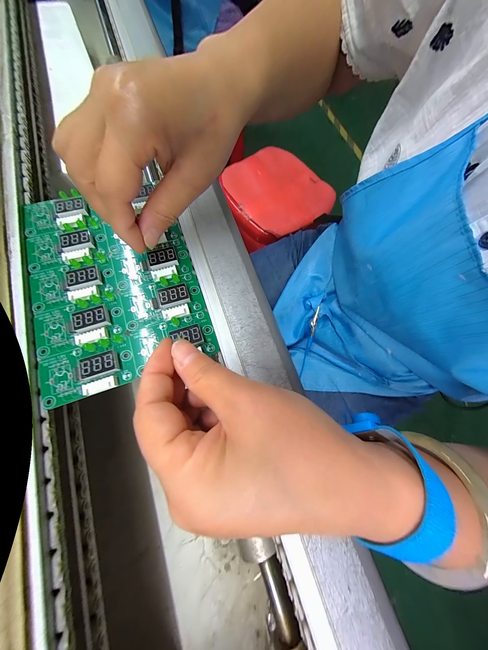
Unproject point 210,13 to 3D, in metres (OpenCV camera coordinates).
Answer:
(-0.081, -0.755, 0.538)

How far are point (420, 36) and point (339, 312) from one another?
0.781ft

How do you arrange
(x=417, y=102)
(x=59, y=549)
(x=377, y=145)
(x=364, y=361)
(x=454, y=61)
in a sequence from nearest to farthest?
1. (x=59, y=549)
2. (x=454, y=61)
3. (x=417, y=102)
4. (x=377, y=145)
5. (x=364, y=361)

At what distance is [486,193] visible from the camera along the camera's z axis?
0.14 meters

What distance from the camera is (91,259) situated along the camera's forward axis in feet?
0.61

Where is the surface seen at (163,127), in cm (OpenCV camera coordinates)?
(-4.1, -10.0, 11.3)

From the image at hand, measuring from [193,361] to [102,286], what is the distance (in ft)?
0.38

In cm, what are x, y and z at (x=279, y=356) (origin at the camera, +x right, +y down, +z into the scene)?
(2.6, 2.3, 16.1)

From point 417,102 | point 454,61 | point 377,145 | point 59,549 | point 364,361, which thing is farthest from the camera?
point 364,361

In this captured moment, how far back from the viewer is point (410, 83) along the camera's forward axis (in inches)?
6.65

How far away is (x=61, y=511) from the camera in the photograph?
139mm

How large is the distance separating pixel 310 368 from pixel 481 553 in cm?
24.1

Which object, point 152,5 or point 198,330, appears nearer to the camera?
point 198,330

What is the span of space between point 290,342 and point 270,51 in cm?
31.3

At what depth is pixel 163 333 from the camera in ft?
0.57

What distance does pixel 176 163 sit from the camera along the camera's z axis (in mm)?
134

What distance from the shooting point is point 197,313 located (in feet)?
0.59

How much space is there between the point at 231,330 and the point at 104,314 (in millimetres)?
96

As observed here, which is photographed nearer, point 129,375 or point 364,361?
point 129,375

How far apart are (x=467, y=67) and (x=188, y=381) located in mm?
248

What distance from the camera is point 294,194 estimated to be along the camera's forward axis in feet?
2.02

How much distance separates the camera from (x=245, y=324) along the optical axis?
16.8 cm
